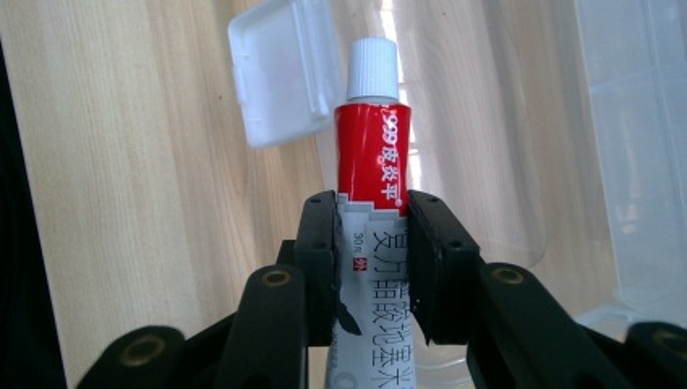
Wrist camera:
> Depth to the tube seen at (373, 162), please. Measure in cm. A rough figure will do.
Maybe 9 cm.
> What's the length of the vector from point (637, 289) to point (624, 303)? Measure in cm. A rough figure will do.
2 cm or so.
